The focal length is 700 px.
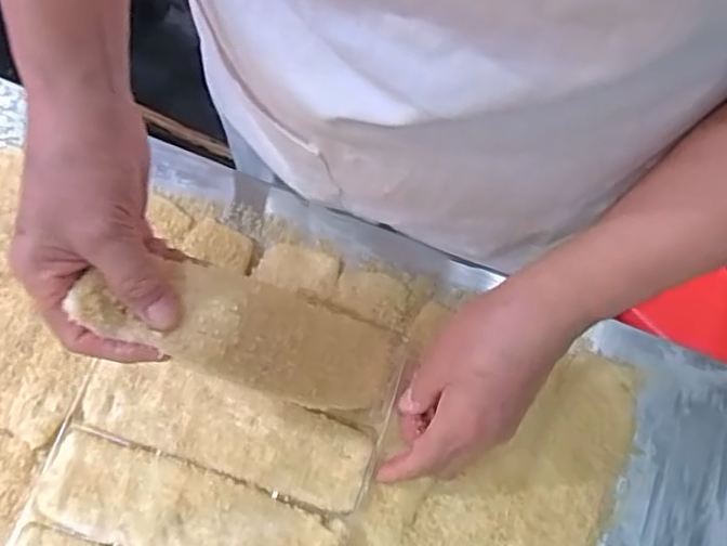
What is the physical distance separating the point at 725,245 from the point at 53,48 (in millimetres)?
337

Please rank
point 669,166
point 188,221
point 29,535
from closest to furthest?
point 669,166 → point 29,535 → point 188,221

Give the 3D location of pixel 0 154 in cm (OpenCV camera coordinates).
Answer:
(-27.7, -9.0, 53.7)

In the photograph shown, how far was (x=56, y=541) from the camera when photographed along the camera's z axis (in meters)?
0.44

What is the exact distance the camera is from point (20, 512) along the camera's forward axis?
462 millimetres

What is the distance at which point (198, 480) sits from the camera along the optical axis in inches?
17.60

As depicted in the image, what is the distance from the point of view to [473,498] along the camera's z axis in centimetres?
46.1

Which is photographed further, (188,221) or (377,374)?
(188,221)

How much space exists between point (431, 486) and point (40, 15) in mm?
354

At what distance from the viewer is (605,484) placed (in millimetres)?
464

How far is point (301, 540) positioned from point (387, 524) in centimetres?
5.7

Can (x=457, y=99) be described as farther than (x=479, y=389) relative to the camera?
No

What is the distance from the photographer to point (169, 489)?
44.7 centimetres

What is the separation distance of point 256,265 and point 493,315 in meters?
0.20

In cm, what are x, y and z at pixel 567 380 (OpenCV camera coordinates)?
(13.9, 7.3, 47.9)

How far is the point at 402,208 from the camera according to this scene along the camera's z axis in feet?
1.41

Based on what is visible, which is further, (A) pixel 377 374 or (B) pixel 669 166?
(A) pixel 377 374

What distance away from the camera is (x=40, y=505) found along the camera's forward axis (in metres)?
0.45

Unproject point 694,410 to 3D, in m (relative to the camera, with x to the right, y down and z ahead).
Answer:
(0.231, 0.096, 0.492)

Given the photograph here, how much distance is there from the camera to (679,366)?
0.50 meters

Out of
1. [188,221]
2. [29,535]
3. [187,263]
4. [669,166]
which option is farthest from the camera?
[188,221]

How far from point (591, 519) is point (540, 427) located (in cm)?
6.6

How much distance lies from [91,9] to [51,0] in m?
0.02
